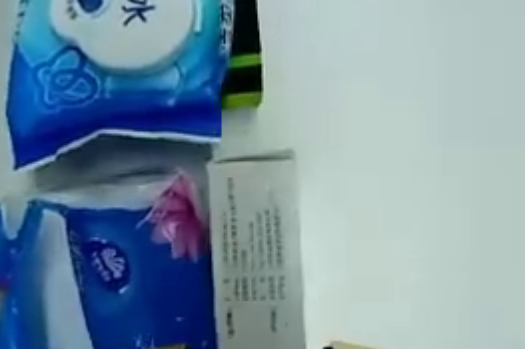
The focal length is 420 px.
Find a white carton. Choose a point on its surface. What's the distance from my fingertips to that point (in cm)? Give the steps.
Where the fingertips would meet: at (290, 335), depth: about 12.8 cm
White carton: at (250, 190), depth: about 12.8 cm
Ahead = object depth - fingertip depth = 12.8 - 12.8 = 0.0 cm
Right of the fingertips: about -1.3 cm
Down from the fingertips: about -4.7 cm
Distance = sqrt(ahead^2 + right^2 + down^2) = sqrt(0.0^2 + (-1.3)^2 + (-4.7)^2) = 4.9 cm
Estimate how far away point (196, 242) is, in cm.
14.9
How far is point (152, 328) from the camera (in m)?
0.133
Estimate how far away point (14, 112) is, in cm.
16.7
